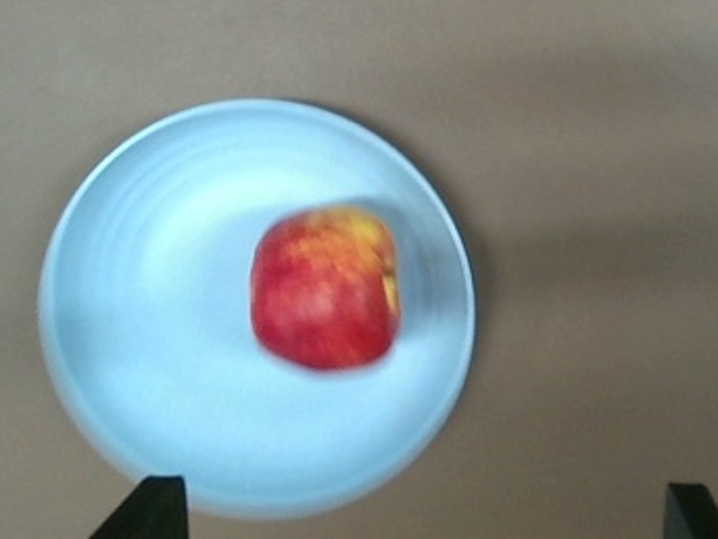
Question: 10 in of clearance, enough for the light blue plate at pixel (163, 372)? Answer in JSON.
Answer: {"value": true}

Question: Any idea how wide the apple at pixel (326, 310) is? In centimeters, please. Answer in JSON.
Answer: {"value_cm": 6.0}

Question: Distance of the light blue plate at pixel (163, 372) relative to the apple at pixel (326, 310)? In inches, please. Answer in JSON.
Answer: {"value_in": 4.8}

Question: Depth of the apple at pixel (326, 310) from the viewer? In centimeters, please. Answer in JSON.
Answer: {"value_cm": 33.3}

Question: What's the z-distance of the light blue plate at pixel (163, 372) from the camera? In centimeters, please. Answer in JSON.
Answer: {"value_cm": 39.9}

